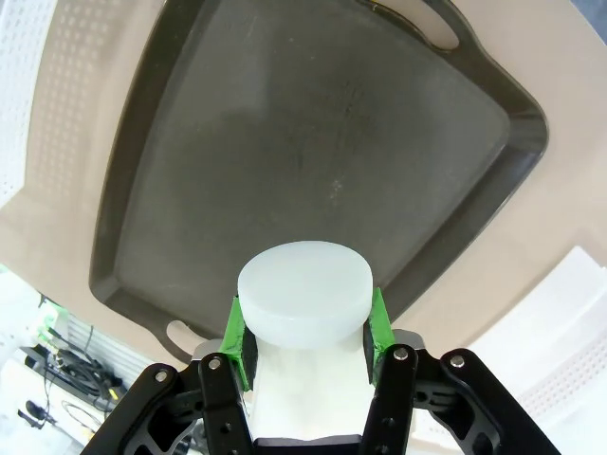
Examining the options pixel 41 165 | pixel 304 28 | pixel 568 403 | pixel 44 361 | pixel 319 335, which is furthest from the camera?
pixel 44 361

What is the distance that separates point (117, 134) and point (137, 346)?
31.4 cm

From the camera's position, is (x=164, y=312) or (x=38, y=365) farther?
(x=38, y=365)

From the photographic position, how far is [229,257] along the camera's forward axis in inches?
12.44

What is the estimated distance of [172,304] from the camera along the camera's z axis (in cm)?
36.1

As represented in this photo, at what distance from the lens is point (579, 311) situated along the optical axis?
1.065ft

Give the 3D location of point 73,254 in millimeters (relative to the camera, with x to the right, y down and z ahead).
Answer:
(-270, 22, 340)

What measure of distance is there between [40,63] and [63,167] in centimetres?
10.9

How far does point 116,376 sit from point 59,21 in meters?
0.83

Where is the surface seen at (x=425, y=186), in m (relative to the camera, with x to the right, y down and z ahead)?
(0.097, -0.040, 0.261)

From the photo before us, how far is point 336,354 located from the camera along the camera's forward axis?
122 millimetres

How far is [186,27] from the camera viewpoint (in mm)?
201

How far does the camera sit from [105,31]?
20.8 cm

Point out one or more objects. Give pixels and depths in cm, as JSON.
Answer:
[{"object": "flask", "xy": [303, 293], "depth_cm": 12.5}, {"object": "tray", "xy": [313, 142], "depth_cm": 25.0}]

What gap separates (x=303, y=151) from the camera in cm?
25.5

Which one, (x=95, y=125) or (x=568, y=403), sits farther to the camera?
(x=568, y=403)

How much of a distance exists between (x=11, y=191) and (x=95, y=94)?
6.19 inches

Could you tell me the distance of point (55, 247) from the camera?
339 mm
